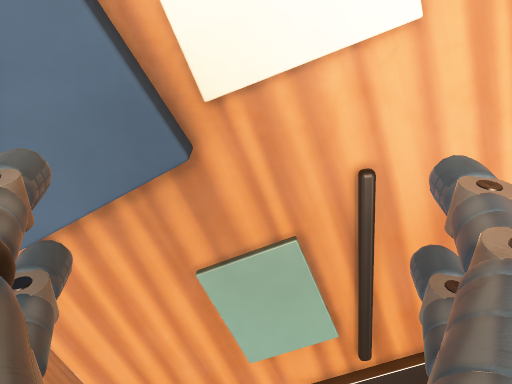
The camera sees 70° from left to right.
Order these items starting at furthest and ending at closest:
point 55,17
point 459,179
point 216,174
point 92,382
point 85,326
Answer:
point 92,382 → point 85,326 → point 216,174 → point 55,17 → point 459,179

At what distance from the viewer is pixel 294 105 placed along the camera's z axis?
274 millimetres

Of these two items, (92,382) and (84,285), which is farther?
(92,382)

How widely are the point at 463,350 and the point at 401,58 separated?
25.0cm

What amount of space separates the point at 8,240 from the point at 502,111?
322 mm

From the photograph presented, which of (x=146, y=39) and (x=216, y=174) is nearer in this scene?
(x=146, y=39)

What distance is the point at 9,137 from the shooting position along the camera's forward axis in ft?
0.83

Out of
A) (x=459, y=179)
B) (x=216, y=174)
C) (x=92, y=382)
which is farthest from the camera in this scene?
(x=92, y=382)

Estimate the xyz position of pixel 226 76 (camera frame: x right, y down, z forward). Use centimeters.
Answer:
(-2.1, -8.2, 25.6)

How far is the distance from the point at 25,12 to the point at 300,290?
0.977 feet

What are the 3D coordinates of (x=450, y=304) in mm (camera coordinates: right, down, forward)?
(60, 35, 112)

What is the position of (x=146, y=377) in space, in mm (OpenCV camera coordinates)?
(-122, 207, 405)

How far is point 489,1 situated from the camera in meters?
0.24

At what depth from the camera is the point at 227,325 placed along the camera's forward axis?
1.186ft

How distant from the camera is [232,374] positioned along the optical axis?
40.5cm

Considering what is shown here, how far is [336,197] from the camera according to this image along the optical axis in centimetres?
30.9

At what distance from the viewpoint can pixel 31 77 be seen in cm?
23.6

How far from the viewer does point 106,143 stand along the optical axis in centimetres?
25.6

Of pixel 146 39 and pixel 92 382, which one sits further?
pixel 92 382

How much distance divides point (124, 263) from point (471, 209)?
30.6cm

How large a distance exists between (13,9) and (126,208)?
0.16 m

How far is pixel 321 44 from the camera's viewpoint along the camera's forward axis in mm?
248

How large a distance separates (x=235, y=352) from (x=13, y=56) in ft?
1.08
